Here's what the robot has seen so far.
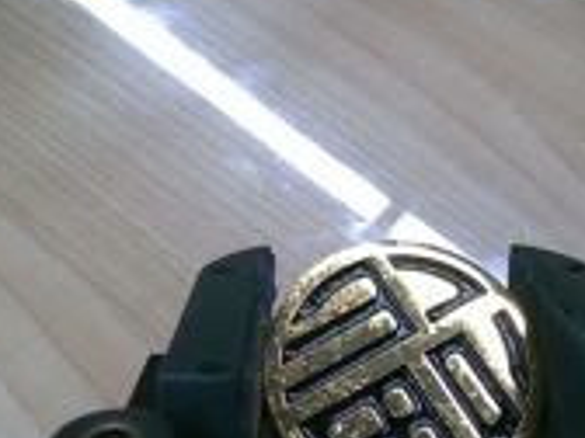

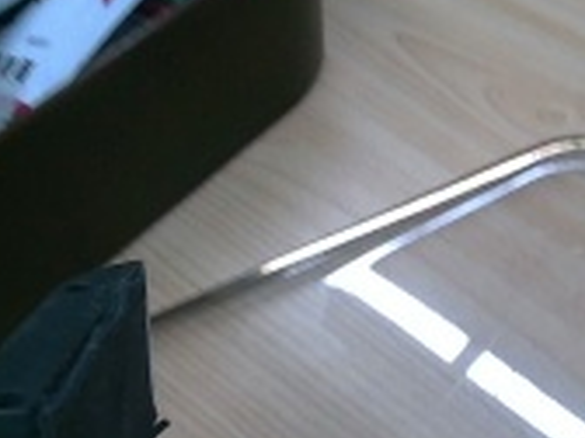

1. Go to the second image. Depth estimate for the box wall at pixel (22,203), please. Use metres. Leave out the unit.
0.18
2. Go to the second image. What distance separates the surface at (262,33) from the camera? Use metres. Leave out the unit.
0.22
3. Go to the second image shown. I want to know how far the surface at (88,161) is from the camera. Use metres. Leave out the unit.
0.19
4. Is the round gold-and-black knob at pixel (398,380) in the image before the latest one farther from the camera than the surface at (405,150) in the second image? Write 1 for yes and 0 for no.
0
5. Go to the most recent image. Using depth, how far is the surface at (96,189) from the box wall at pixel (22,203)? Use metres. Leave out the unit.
0.02
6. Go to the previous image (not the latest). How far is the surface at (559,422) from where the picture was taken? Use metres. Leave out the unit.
0.08
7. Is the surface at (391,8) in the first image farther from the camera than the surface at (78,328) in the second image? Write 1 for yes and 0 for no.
1
